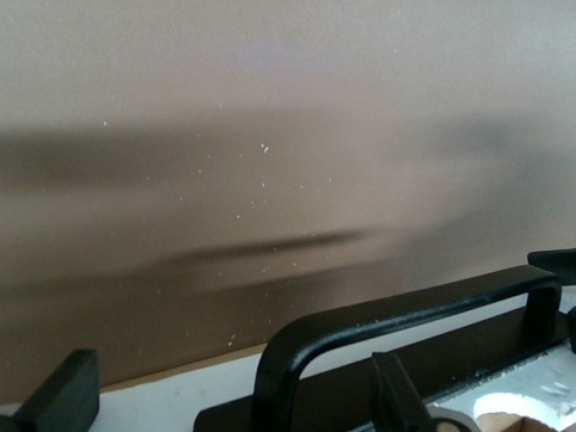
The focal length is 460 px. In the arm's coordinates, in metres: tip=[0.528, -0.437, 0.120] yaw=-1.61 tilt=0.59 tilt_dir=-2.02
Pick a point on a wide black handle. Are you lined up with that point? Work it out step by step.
Wide black handle: pixel (313, 335)
Spot straight below the gripper: (236, 361)
Error right in the image ≈ 0.016 m
Error up in the image ≈ 0.018 m
Image right, in the arm's axes = (cos(yaw), sin(yaw)) = (cos(-1.61), sin(-1.61)) = (-0.039, -0.999)
Image up, in the arm's axes = (-sin(yaw), cos(yaw)) = (0.999, -0.039)
Move = error right · image right + error up · image up = 0.016 · (-0.039, -0.999) + 0.018 · (0.999, -0.039) = (0.017, -0.017) m
New position = tip + move = (0.528, -0.437) + (0.017, -0.017) = (0.545, -0.454) m
Length of the move = √(0.017² + (-0.017)²) = 0.024 m
Lined up (within 0.02 m)? 0.024 ≥ 0.02, so no
